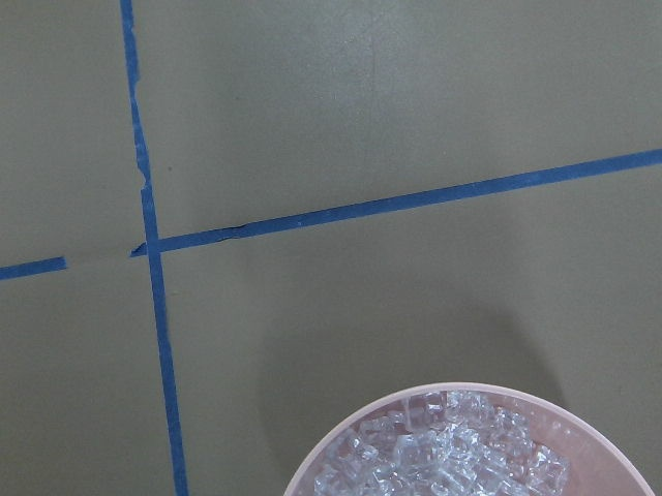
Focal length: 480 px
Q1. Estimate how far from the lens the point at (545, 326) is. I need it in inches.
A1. 13.0 in.

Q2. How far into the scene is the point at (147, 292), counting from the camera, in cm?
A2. 36.3 cm.

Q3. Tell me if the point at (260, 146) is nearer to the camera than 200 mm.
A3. No.

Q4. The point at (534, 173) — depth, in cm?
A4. 33.9 cm.

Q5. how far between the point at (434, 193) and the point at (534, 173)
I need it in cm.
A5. 7.1 cm.

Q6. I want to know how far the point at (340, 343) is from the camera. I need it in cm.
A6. 34.4 cm.

